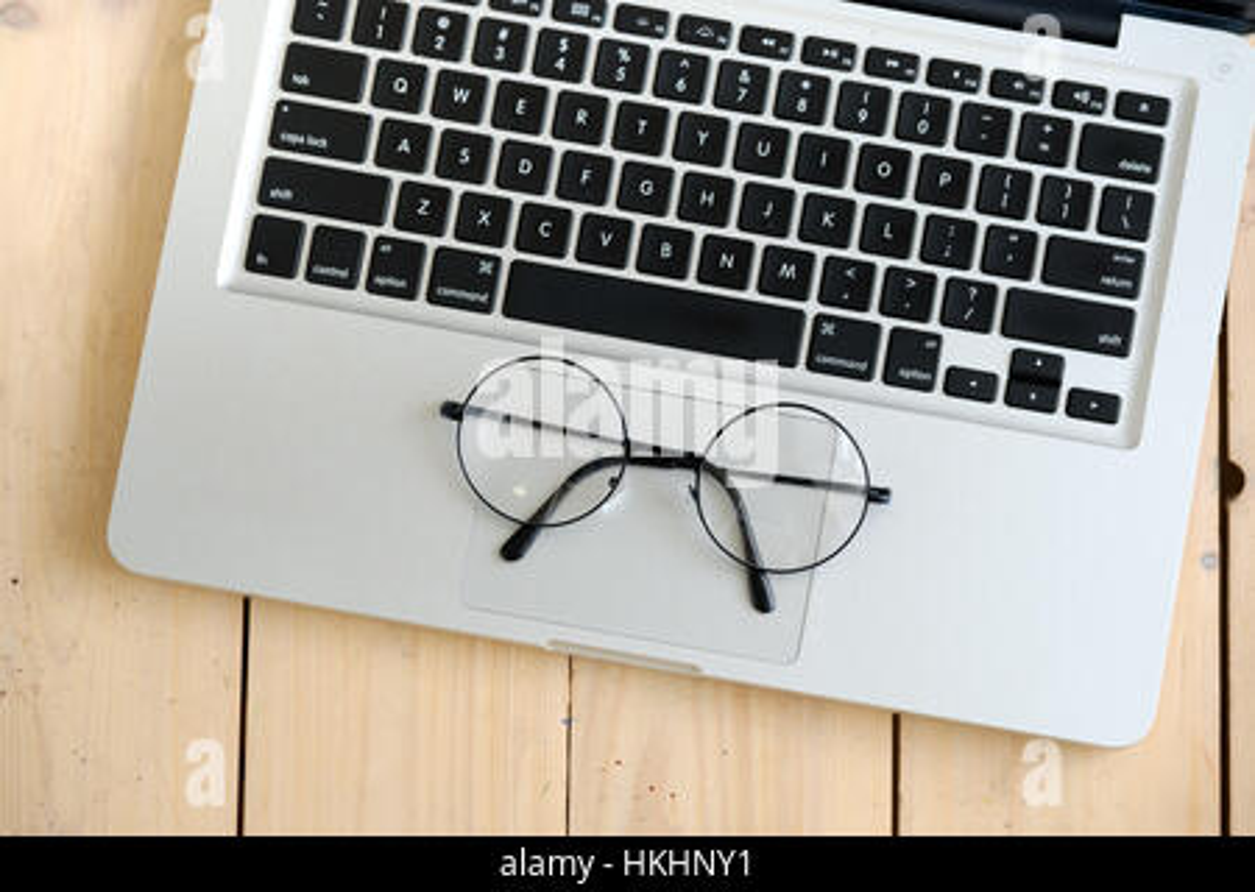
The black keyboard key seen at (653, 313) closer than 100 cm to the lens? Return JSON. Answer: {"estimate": true}
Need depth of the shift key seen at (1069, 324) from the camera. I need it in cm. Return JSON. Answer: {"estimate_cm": 59.3}
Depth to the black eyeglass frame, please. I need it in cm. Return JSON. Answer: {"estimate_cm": 60.3}
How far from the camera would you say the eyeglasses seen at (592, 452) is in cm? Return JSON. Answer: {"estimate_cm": 60.6}
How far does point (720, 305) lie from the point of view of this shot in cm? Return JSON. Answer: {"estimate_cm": 59.9}
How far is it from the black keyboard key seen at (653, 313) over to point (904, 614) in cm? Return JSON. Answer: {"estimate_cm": 12.0}
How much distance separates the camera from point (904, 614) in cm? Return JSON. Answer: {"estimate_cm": 59.6}
